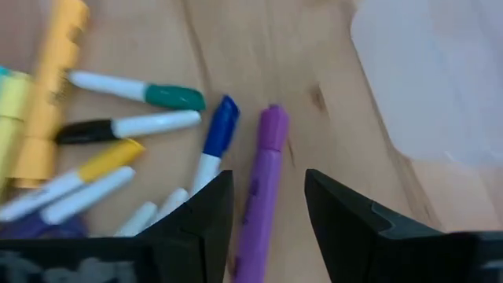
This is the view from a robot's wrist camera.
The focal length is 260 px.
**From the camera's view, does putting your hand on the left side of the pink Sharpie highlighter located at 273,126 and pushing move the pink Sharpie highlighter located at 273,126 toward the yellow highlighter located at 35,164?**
no

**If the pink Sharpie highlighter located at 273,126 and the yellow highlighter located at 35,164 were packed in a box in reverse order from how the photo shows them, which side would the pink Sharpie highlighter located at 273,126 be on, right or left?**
left

